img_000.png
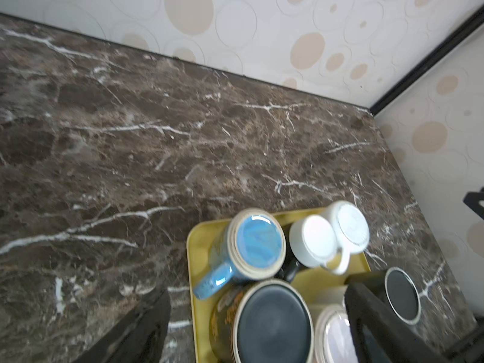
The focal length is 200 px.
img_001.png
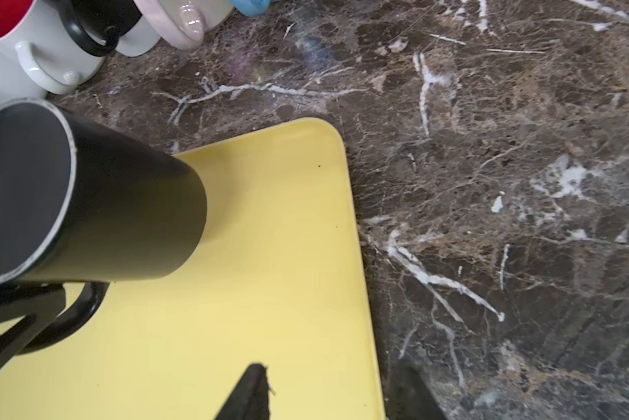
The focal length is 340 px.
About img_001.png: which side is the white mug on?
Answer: left
